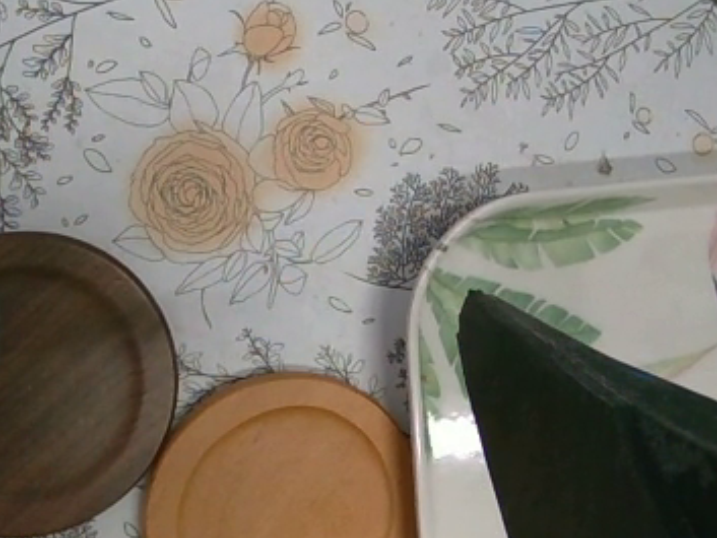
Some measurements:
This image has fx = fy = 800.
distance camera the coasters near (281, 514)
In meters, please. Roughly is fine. Approximately 0.25 meters.
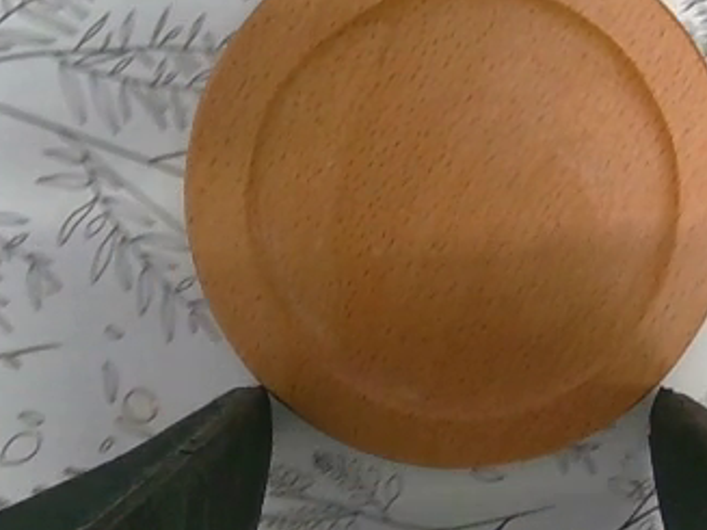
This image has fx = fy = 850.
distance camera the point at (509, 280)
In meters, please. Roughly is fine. Approximately 0.14 meters.
